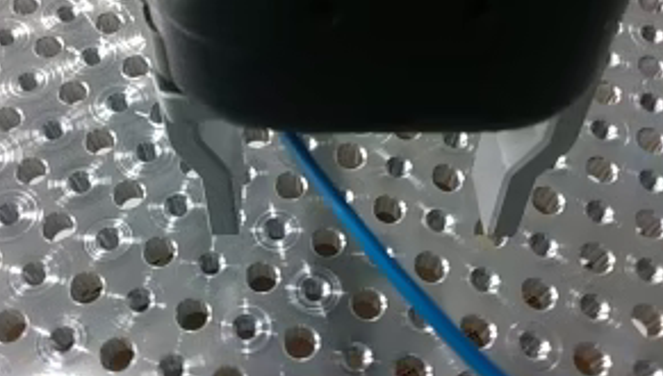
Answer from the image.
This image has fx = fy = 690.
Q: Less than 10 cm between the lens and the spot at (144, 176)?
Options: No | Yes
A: No
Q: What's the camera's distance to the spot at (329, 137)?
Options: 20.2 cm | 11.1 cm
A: 20.2 cm
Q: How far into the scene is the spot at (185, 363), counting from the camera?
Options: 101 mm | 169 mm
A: 169 mm
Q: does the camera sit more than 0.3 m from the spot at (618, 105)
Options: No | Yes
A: No
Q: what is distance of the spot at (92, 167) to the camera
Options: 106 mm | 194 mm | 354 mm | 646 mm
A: 194 mm
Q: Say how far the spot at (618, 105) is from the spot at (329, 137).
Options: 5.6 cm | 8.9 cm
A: 8.9 cm
